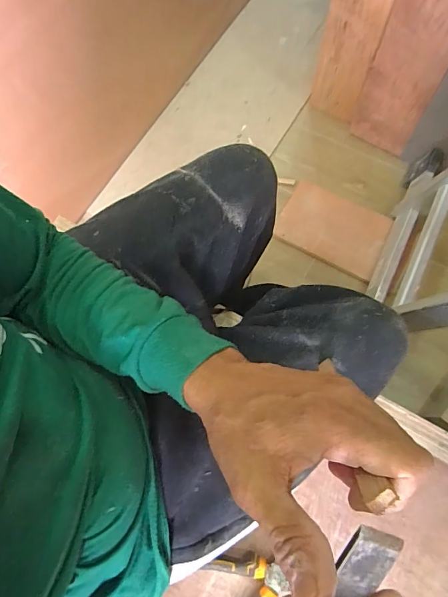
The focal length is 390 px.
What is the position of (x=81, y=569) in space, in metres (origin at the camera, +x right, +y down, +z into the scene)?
(-0.120, 0.228, 0.327)

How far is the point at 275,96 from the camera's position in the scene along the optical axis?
1.118 metres

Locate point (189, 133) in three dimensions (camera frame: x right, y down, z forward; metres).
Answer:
(-0.101, -0.476, 1.121)

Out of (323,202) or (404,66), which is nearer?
(404,66)

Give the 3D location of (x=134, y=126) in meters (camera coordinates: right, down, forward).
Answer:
(-0.267, -0.510, 1.155)

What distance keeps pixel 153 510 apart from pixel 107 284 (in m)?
0.221

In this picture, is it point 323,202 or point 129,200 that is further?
point 323,202

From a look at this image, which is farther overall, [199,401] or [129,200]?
[129,200]

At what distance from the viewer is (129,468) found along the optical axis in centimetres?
35.3

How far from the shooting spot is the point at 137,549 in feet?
1.199

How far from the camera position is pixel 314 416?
0.212 metres

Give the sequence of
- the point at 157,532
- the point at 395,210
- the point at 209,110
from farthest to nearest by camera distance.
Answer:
the point at 209,110
the point at 395,210
the point at 157,532

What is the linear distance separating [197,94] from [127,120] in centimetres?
22.6

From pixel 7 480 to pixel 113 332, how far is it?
0.401 ft

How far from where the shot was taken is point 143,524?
1.194 ft

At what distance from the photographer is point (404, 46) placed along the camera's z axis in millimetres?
841

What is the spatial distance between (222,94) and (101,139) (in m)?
0.384

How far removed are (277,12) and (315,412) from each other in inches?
58.26

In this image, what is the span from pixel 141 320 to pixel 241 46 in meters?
1.262

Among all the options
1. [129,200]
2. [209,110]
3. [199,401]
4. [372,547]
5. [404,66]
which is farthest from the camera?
[209,110]

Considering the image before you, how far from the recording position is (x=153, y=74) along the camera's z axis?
115.5 cm

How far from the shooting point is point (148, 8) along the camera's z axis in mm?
1065

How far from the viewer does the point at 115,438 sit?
0.354 meters
